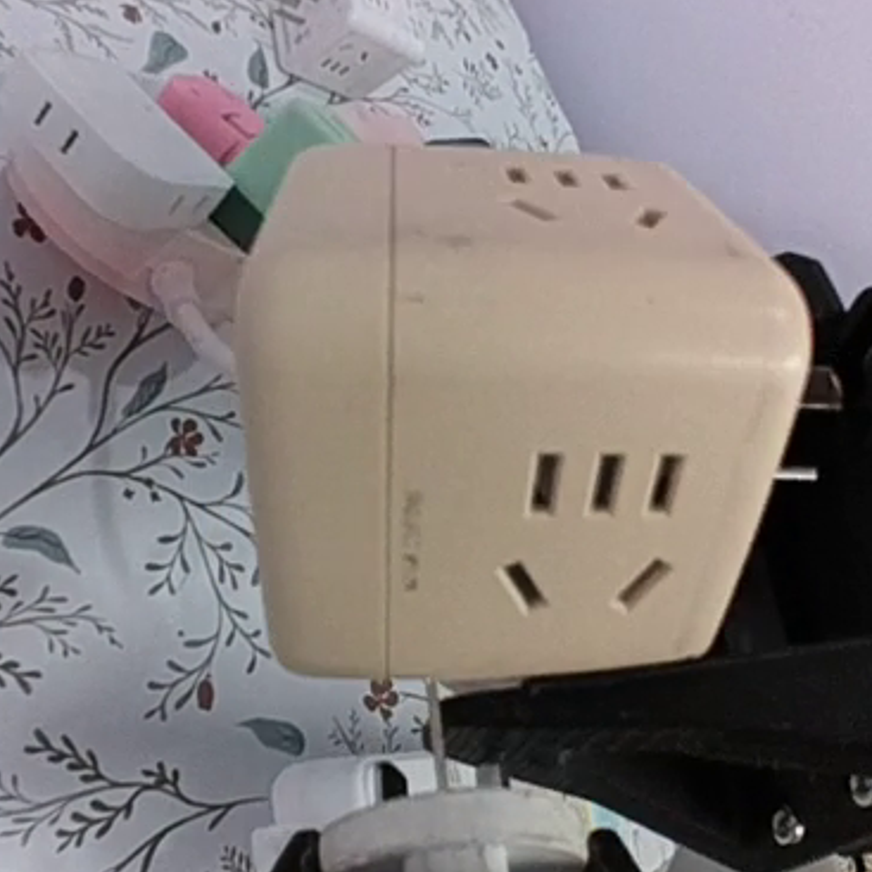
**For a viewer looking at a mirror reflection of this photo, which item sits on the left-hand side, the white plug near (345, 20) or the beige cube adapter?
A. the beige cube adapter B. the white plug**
A

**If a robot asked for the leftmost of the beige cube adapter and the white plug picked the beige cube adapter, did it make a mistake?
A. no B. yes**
B

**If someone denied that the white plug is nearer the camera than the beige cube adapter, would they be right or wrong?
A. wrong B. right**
B

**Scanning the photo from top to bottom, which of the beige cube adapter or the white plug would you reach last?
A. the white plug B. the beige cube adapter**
B

